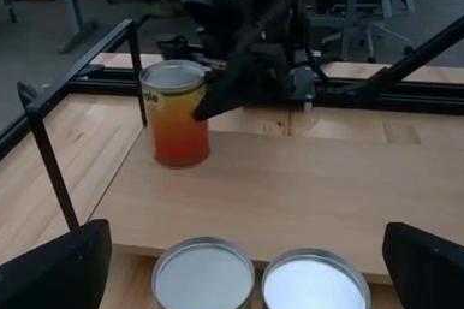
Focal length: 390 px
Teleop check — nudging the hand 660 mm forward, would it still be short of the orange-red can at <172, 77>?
No.
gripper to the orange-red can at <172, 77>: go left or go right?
Left.
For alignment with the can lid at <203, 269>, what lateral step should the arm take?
2.3 cm to the left.
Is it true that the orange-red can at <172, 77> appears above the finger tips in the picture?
Yes.
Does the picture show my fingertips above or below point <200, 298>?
Above.
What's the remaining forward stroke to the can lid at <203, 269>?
13.1 cm.
